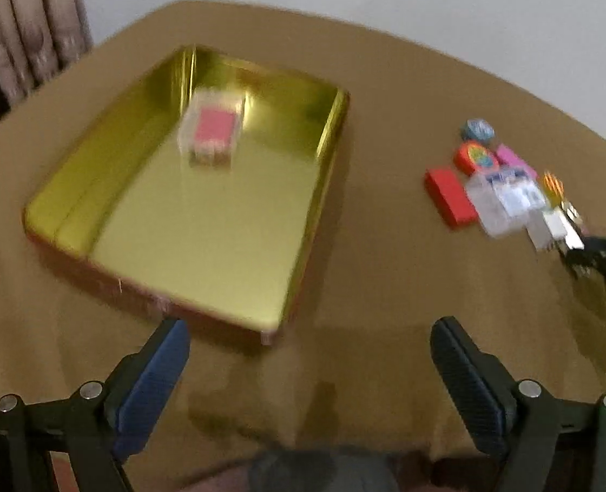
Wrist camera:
viewer distance to point (499, 69)	47.7 centimetres
point (162, 339) distance from viewpoint	9.2 centimetres
point (34, 191) distance from point (251, 444)	29.1 centimetres
point (34, 191) z-depth	24.2 centimetres
depth offset point (492, 151) relative to point (303, 143)	5.4 centimetres
point (120, 145) vs point (251, 444) farther	Point (120, 145)
point (499, 69) ↔ point (492, 151) distance	24.7 centimetres
